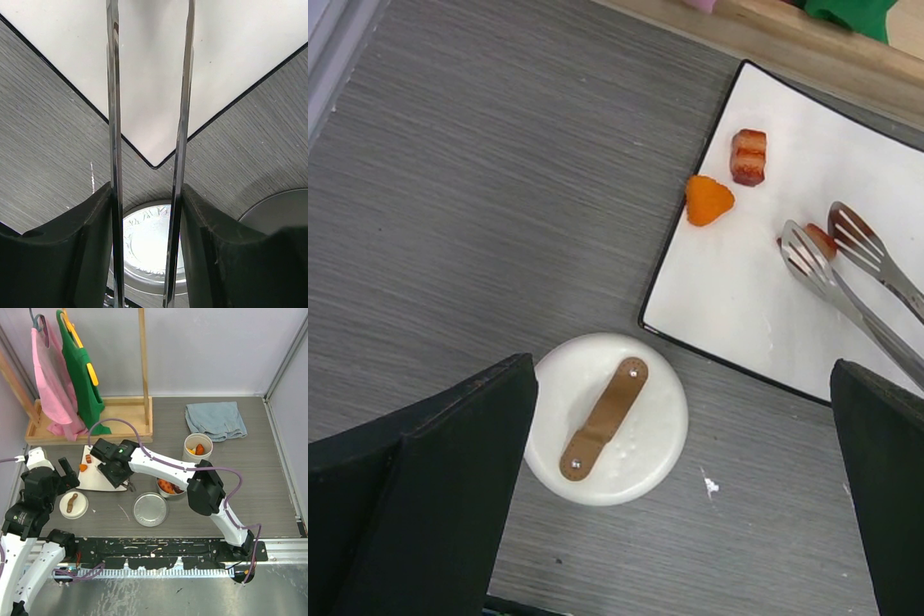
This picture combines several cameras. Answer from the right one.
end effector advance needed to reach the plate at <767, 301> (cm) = 14.7
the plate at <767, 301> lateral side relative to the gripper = right
